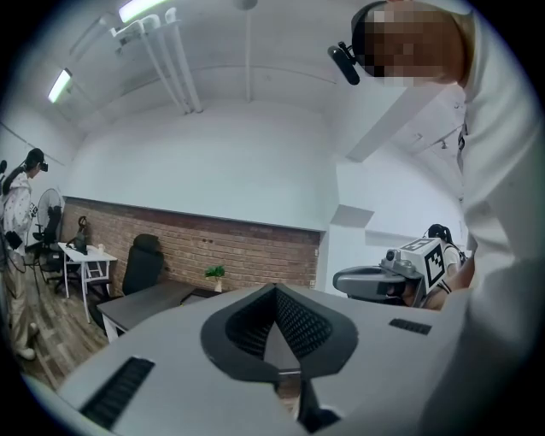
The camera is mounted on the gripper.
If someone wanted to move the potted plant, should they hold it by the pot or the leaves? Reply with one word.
Pot
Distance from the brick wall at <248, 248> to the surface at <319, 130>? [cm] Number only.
153.5
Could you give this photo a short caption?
Gripper's view of a busy workspace
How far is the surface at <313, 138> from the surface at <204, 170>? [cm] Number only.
118.8
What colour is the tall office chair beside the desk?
Black
